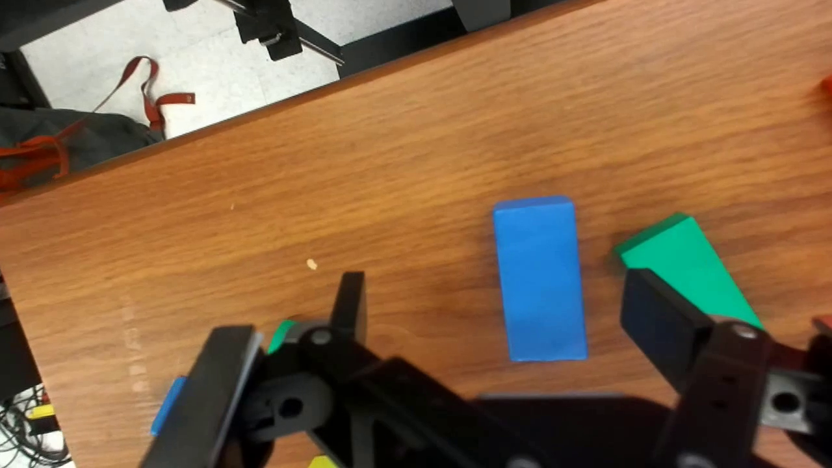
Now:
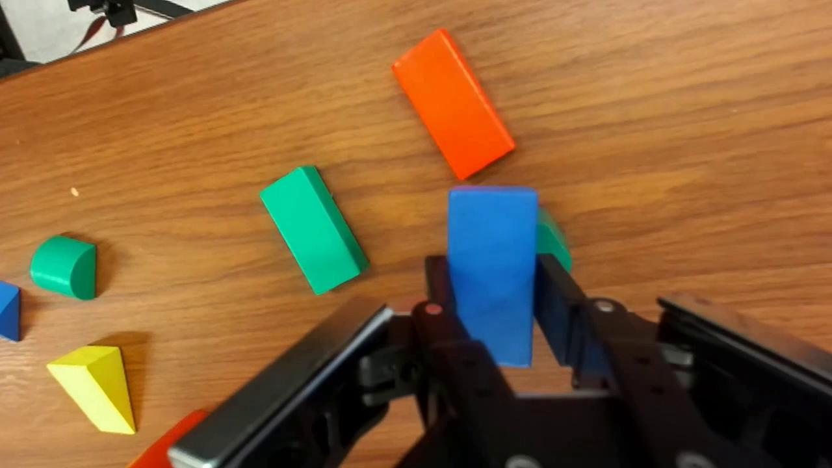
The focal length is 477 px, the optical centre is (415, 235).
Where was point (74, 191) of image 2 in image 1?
[311, 263]
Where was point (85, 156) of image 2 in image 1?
[329, 220]
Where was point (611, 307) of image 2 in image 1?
on the gripper
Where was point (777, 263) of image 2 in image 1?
out of view
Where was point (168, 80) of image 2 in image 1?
[459, 117]
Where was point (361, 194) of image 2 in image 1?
[743, 245]
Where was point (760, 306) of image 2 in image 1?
out of view
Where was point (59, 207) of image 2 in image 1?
[286, 284]
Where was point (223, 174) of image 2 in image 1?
hidden
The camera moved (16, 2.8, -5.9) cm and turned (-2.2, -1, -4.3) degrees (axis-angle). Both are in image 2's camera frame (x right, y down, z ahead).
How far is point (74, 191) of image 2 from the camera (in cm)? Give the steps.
In image 1: (311, 263)
Lens distortion: small
With the camera's turn undone = (311, 263) rotated by (2.2, 1, 4.3) degrees = (319, 237)
Parallax in x = 319 - 74 = 245 px
Pixels from centre = 319 - 415 = -96 px
Depth = (focal length × move right - pixels from centre × move ahead) / parallax = (477 × 16 - (-96) × (-5.9)) / 245 = (7632 - 566.4) / 245 = 7065.6 / 245 = 28.8 cm
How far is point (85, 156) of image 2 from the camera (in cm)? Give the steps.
In image 1: (329, 220)
Lens distortion: small
With the camera's turn undone = (329, 220) rotated by (2.2, 1, 4.3) degrees = (339, 196)
Parallax in x = 339 - 85 = 254 px
Pixels from centre = 339 - 415 = -76 px
Depth = (focal length × move right - pixels from centre × move ahead) / parallax = (477 × 16 - (-76) × (-5.9)) / 254 = (7632 - 448.4) / 254 = 7183.6 / 254 = 28.3 cm
